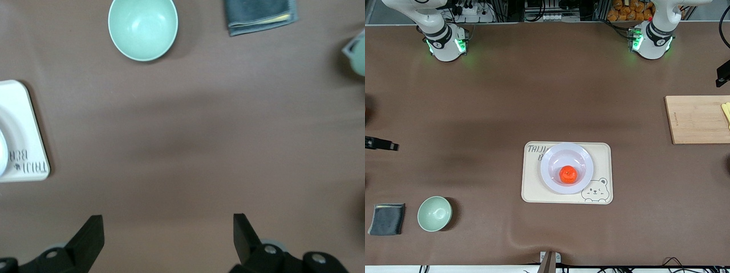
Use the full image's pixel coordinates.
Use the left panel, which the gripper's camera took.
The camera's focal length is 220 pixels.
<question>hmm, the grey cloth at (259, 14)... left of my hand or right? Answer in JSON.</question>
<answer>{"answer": "right"}</answer>
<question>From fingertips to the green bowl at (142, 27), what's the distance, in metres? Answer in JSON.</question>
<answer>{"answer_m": 0.41}</answer>
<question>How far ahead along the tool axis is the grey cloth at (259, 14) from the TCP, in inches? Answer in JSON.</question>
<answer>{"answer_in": 11}</answer>
